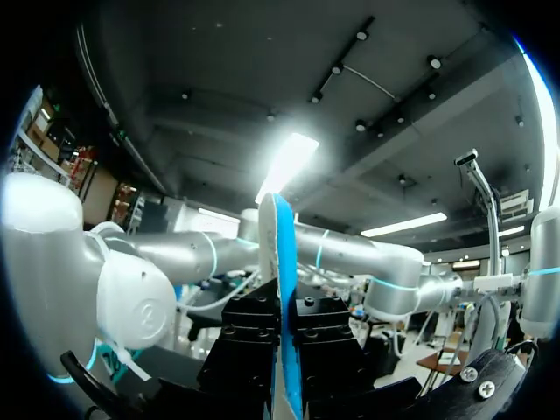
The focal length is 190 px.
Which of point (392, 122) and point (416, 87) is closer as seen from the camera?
point (416, 87)

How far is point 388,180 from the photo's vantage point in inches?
146.72

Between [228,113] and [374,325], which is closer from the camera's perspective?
[374,325]

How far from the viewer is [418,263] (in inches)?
13.80

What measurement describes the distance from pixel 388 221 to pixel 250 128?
4.86 m

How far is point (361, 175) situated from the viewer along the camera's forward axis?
348.0cm

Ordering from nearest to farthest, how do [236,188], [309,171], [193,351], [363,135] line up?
[193,351], [363,135], [309,171], [236,188]

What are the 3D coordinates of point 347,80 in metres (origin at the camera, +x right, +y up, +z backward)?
(0.721, 1.664, -1.707)

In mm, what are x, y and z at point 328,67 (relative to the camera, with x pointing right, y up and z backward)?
(469, 1745, -1603)

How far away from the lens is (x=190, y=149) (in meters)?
3.87

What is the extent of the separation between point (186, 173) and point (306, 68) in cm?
493.1

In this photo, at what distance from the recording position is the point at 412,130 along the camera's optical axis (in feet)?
5.64

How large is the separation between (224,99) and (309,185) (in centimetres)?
291.8

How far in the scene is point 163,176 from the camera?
421.3cm

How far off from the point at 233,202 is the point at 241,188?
2.873 feet

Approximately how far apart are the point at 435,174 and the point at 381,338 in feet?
10.78

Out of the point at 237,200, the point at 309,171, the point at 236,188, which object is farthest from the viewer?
the point at 237,200

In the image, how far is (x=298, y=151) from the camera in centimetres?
208.3

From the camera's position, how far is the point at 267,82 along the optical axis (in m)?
1.99

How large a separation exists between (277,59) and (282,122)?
3.979 feet

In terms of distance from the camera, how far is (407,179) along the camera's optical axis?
3.44m

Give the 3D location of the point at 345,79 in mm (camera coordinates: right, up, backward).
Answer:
(686, 1667, -1702)
